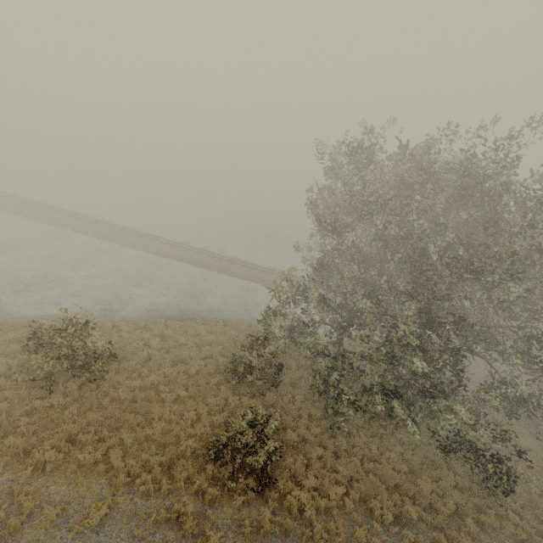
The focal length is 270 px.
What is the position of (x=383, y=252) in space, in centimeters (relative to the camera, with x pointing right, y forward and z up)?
(685, 1655, 116)

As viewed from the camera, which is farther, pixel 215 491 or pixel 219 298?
pixel 219 298

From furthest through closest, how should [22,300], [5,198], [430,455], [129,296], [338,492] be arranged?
[5,198] → [129,296] → [22,300] → [430,455] → [338,492]

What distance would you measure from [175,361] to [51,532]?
820 centimetres

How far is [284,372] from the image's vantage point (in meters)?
18.0

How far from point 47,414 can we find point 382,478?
47.8ft

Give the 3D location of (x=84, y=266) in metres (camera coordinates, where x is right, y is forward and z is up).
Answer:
(-16.18, 23.48, 0.40)

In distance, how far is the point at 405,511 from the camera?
10844 millimetres

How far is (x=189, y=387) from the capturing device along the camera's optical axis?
45.3 feet

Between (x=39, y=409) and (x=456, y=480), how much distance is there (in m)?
19.3

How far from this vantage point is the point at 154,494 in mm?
9164

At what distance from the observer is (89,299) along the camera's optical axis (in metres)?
19.0

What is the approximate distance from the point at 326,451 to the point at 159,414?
25.6 ft

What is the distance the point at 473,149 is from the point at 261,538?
16795 mm

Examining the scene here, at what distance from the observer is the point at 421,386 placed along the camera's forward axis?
40.2ft

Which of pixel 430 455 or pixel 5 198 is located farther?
pixel 5 198

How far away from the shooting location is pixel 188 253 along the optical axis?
33.2 meters

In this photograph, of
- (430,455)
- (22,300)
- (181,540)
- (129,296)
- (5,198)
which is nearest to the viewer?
(181,540)

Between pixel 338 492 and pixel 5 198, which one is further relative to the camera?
pixel 5 198

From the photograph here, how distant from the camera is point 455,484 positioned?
528 inches

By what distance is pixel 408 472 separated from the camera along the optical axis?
13.6 metres

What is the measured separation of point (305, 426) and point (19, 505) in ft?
35.8
